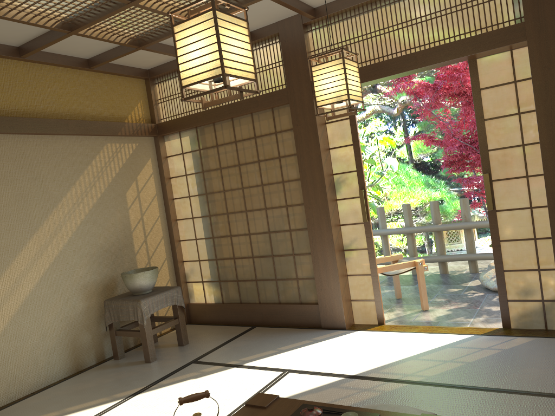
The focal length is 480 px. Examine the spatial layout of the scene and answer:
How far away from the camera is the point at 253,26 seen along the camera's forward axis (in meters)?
4.62

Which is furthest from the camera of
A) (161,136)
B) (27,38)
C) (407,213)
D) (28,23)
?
(407,213)

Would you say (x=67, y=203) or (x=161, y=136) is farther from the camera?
(x=161, y=136)

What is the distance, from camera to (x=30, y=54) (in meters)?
4.23

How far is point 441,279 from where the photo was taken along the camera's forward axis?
643 centimetres

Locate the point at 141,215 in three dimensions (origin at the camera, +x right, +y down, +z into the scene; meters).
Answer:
(-1.51, 0.09, 5.33)

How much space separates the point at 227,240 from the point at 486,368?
9.65ft

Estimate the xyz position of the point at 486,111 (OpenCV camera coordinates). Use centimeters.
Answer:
(170, -78, 390)

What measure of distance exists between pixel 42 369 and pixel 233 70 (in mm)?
3603

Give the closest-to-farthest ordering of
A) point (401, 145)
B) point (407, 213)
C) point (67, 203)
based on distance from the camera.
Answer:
point (67, 203)
point (407, 213)
point (401, 145)

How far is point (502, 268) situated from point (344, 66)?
2.30 metres

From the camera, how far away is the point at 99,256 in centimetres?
482

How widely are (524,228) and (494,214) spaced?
0.82 ft

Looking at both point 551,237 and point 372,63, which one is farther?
point 372,63

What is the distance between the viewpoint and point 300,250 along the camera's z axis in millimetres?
4839

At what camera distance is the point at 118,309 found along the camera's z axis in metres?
4.53

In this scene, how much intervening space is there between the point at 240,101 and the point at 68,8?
5.92ft

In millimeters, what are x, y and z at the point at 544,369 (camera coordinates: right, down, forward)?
(1737, 1047, 3122)

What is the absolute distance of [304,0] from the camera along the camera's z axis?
4.17 metres

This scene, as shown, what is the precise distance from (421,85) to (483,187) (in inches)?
69.2

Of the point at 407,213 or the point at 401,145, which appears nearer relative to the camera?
the point at 407,213

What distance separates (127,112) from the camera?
17.4 ft

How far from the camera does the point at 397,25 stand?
4086mm
